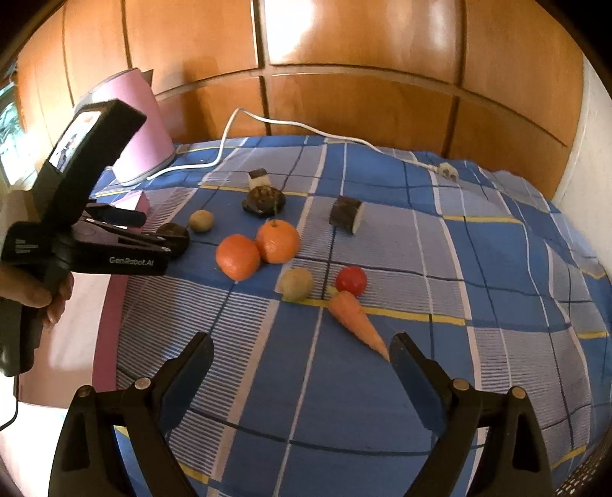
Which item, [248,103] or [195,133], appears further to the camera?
[195,133]

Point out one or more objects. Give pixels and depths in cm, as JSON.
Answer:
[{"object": "carrot", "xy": [355, 321], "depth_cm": 16.1}, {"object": "red tomato", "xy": [351, 280], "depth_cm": 17.9}, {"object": "greenish fruit", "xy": [295, 284], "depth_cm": 18.0}]

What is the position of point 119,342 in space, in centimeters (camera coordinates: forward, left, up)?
(15.5, 16.1, -6.8)

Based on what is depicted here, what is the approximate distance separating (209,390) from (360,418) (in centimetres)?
10.2

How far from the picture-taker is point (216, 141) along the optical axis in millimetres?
451

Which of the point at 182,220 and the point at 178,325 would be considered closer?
the point at 178,325

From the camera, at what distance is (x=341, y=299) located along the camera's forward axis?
16.7 cm

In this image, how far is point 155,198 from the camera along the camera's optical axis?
1.017 ft

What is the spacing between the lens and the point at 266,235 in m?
0.200

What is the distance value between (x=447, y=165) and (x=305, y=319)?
342mm

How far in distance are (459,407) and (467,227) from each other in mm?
273

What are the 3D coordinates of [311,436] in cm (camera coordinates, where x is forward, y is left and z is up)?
(11.7, -0.7, -10.4)

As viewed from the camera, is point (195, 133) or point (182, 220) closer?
point (182, 220)

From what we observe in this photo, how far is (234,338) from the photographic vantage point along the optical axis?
0.548 feet

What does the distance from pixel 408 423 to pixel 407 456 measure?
2.4 cm

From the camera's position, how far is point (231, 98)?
401 millimetres

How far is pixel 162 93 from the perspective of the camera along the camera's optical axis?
395mm

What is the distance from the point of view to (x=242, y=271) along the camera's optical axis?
0.614ft
